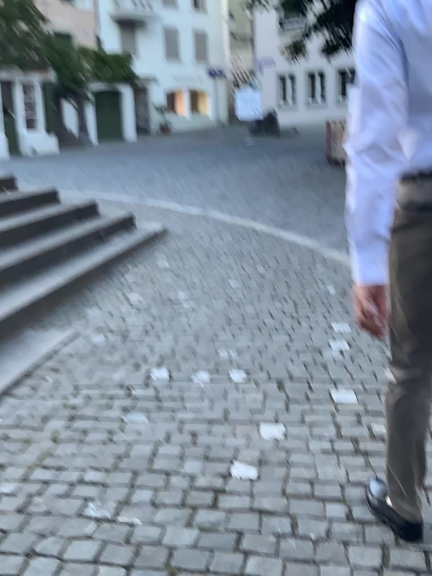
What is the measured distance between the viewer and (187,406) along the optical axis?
3096 mm

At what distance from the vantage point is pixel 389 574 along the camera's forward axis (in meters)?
2.00

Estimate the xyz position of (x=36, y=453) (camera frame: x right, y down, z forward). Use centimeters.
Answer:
(-66, 61, 270)

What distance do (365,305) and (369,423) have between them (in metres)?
1.54

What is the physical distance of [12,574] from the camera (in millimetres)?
2023

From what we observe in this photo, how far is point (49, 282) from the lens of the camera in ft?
15.4

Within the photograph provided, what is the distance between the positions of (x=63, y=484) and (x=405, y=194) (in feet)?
5.08

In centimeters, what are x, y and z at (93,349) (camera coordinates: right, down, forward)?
(-65, 32, 382)

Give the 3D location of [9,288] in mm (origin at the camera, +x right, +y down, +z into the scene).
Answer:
(-1282, 6, 4477)

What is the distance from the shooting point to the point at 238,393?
10.6 feet

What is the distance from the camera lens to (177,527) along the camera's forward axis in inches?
87.2

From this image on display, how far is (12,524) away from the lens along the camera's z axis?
2.25 meters

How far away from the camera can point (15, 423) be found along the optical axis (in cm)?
296

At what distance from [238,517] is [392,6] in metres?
1.54

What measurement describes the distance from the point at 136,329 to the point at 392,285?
2.60 metres

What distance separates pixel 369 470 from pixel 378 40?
1.56 m

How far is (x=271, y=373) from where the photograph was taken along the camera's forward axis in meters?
3.44
